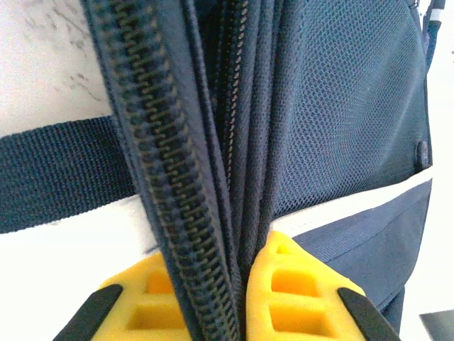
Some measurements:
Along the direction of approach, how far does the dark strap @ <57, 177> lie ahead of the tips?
~0.008 meters
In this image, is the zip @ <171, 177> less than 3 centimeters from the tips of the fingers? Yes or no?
no
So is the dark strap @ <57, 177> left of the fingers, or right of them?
left
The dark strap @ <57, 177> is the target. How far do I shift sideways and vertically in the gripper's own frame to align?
0.057 meters left; 0.026 meters up
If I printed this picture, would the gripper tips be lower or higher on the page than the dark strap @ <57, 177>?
lower
